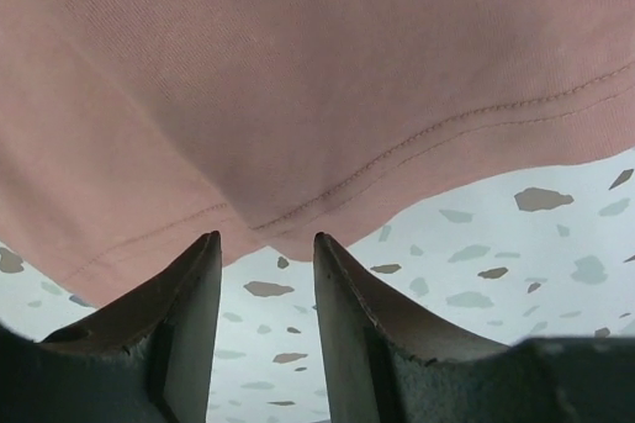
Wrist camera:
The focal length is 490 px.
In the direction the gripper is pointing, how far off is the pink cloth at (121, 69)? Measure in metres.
That'd be 0.032 metres.

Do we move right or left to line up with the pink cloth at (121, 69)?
Looks like left.

